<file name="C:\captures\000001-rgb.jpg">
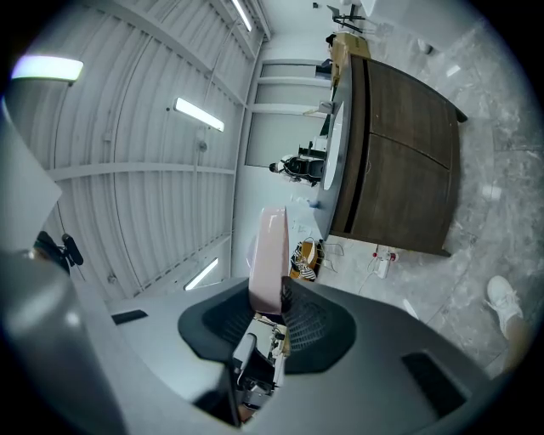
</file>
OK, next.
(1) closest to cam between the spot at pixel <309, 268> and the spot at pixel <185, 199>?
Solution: The spot at pixel <185, 199>
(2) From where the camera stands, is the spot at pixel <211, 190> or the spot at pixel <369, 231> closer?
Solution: The spot at pixel <369, 231>
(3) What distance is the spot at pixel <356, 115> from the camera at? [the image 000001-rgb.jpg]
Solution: 0.35 metres
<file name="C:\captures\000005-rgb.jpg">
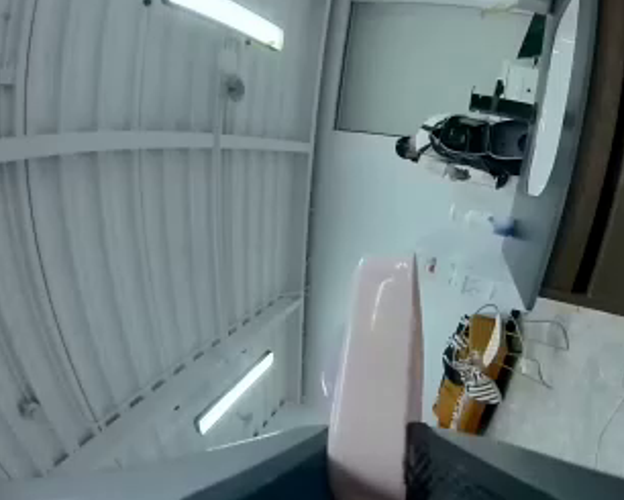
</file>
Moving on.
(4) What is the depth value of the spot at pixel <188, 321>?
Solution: 2.74 metres
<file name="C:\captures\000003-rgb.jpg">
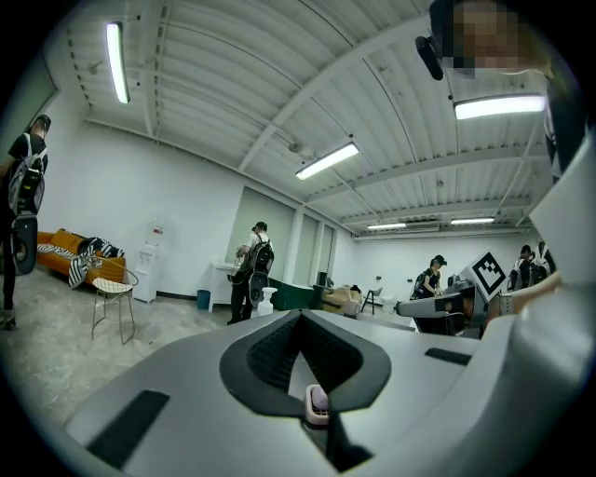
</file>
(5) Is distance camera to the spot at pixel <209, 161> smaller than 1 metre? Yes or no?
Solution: No
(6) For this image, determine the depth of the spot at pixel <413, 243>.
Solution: 3.83 metres
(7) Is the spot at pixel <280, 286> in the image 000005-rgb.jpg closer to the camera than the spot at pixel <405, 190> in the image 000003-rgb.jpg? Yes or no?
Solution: No
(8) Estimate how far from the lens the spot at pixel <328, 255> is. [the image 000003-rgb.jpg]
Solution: 4.62 metres
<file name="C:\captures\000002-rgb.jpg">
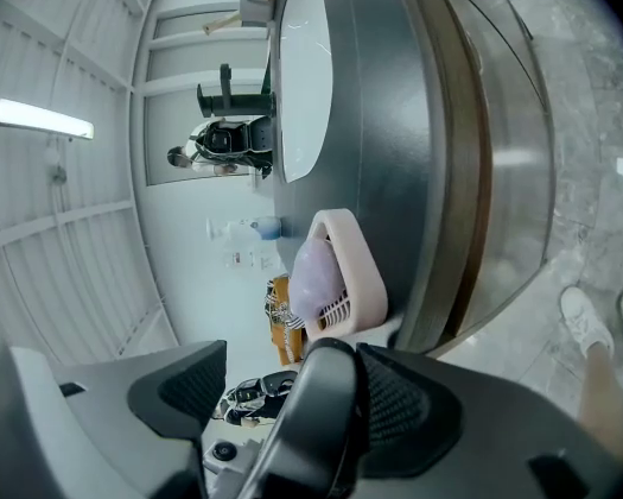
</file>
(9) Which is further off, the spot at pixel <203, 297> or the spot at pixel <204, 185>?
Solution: The spot at pixel <203, 297>
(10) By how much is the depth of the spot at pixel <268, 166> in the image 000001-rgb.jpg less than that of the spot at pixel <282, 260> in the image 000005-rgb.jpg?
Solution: 0.62 metres
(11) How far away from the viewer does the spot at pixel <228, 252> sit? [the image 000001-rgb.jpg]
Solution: 4.09 metres
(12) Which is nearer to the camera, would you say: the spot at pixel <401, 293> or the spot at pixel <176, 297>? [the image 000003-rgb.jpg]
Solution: The spot at pixel <176, 297>
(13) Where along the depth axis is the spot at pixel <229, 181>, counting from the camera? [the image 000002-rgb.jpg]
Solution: 2.49 metres
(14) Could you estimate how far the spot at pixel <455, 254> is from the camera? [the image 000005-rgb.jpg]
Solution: 3.13 metres
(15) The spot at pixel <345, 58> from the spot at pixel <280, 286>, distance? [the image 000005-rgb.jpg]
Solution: 2.89 metres
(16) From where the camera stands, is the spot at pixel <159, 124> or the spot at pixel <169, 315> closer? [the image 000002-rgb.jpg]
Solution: The spot at pixel <159, 124>
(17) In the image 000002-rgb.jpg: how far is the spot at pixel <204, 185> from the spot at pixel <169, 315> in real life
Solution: 2.57 metres
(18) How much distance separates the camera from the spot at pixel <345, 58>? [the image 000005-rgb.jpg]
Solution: 3.32 metres
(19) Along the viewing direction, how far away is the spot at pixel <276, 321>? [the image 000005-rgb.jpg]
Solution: 3.68 metres
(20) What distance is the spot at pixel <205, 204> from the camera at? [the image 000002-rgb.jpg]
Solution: 2.48 metres
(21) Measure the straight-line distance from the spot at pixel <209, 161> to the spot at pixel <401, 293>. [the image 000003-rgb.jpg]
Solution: 6.37 metres
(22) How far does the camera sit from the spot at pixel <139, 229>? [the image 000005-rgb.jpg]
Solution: 2.16 metres
